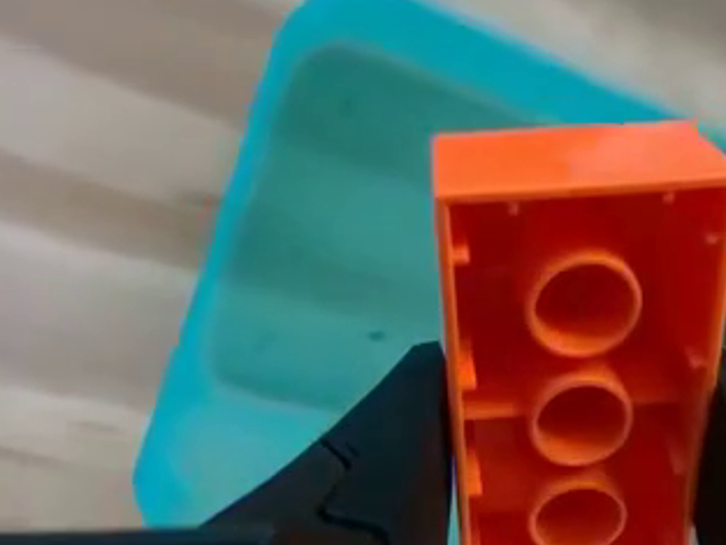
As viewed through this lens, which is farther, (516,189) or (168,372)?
(168,372)

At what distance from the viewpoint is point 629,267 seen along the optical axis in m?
0.086

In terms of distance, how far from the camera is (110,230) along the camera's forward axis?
21.8cm

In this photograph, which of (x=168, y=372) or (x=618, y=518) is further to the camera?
(x=168, y=372)

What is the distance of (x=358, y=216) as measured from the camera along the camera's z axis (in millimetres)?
226

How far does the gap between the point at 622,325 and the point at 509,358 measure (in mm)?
15

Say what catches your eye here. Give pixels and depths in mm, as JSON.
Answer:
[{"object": "green tray", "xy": [314, 314], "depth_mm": 233}, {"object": "red-orange block", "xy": [585, 362], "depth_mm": 89}]

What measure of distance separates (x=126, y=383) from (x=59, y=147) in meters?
0.068

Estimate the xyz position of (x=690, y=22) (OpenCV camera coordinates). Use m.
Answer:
(0.105, -0.081, 0.226)

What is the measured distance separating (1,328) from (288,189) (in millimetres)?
84

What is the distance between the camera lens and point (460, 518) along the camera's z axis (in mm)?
97

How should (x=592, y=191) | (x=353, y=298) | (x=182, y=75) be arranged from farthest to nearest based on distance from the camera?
(x=353, y=298) → (x=182, y=75) → (x=592, y=191)

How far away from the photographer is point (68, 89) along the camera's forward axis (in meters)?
0.207

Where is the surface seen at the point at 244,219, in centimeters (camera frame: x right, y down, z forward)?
(-3.2, -1.5, 22.2)

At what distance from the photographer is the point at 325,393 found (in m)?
0.240

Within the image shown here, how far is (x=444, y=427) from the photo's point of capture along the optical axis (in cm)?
8.9

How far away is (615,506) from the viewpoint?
0.097 metres
